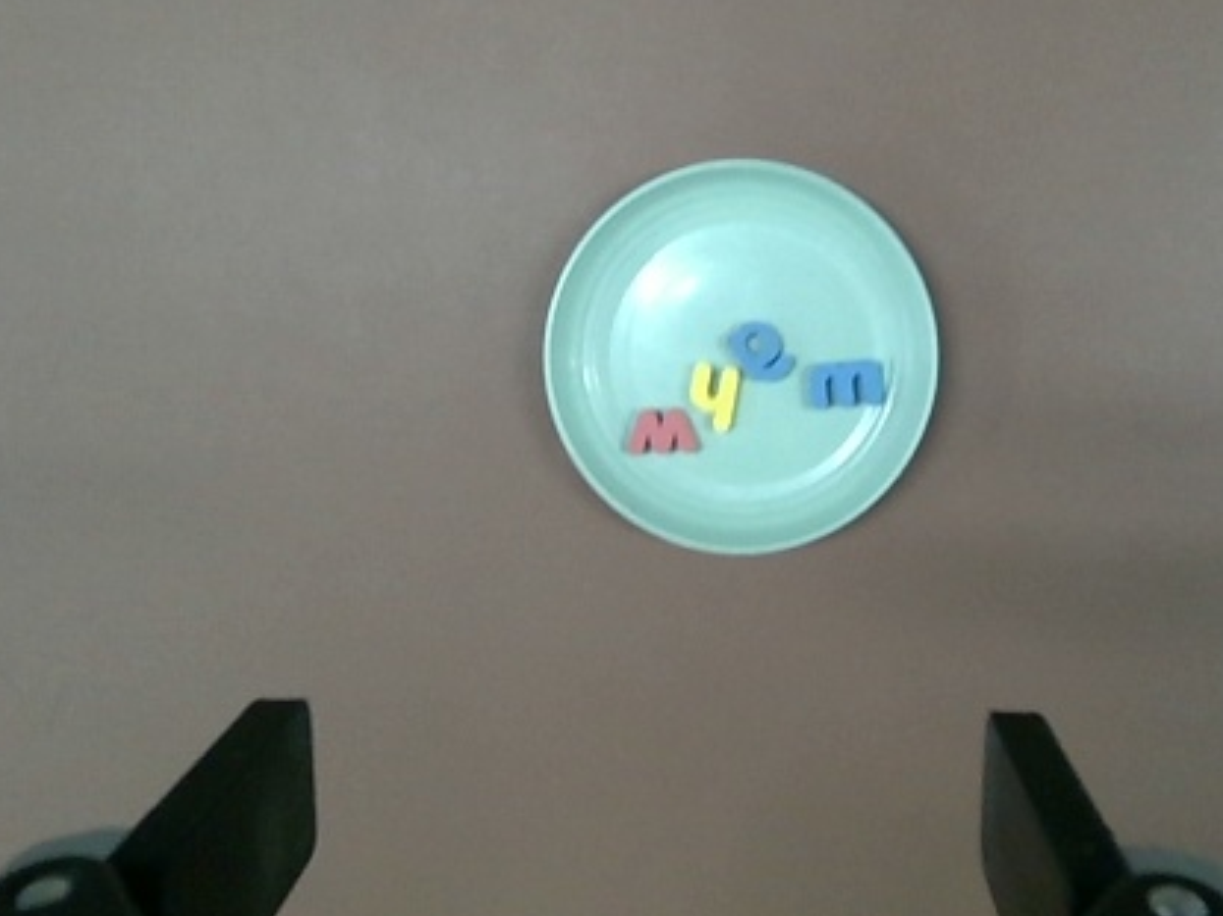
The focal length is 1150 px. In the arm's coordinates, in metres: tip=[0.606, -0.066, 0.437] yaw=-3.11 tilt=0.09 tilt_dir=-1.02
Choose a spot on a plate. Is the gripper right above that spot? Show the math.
Plate: pixel (744, 322)
Spot straight below the gripper: (742, 446)
Error right in the image ~ 0.002 m
Error up in the image ~ 0.065 m
Image right, in the arm's axes = (cos(yaw), sin(yaw)) = (cos(-3.11), sin(-3.11)) = (-1.000, -0.032)
Image up, in the arm's axes = (-sin(yaw), cos(yaw)) = (0.032, -1.000)
Move = error right * image right + error up * image up = 0.002 * (-1.000, -0.032) + 0.065 * (0.032, -1.000) = (0.000, -0.065) m
Goal = tip + move = (0.606, -0.066) + (0.000, -0.065) = (0.606, -0.131) m
Length of the move = sqrt(0.000**2 + (-0.065)**2) = 0.065 m
Lined up (within 0.02 m)? 0.065 >= 0.02, so no
